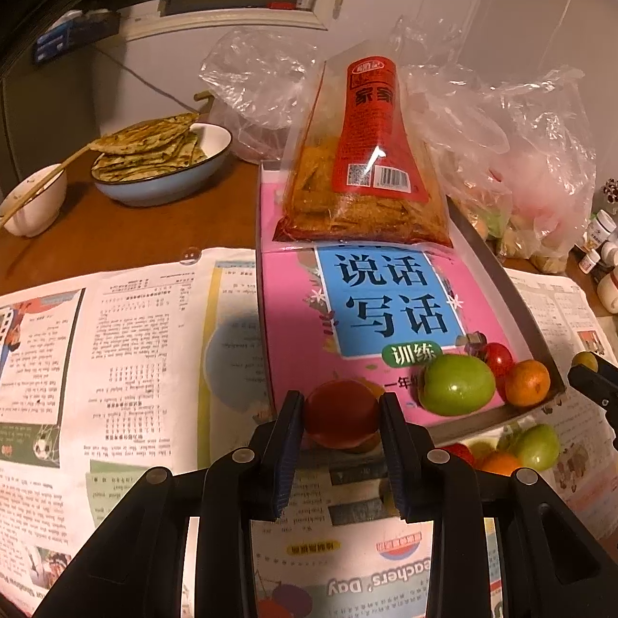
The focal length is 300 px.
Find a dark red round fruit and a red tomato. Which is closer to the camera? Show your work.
Dark red round fruit: pixel (494, 353), depth ≈ 20.3 cm
Red tomato: pixel (341, 414), depth ≈ 10.6 cm
Depths: 10.6 < 20.3
Closer to the camera: red tomato
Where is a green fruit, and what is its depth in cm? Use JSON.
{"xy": [455, 384], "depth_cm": 16.2}
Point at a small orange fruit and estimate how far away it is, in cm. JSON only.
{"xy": [526, 384], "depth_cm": 18.3}
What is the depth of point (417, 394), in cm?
19.5
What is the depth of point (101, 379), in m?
0.15
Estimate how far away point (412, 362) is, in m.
0.21
